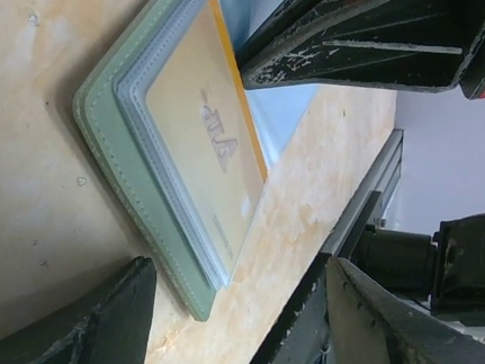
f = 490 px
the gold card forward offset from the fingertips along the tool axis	4 centimetres
